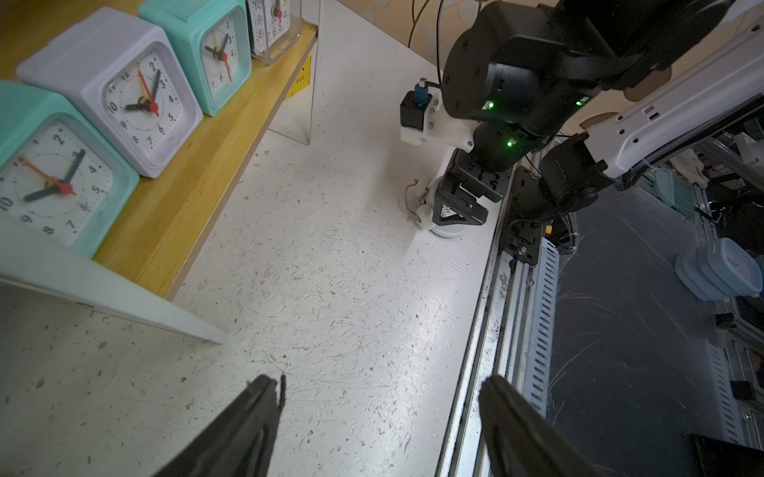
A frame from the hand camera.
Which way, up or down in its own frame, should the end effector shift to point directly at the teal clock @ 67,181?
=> Up.
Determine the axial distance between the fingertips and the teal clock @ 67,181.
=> 6.7 cm.
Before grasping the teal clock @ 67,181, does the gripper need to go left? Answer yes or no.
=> yes
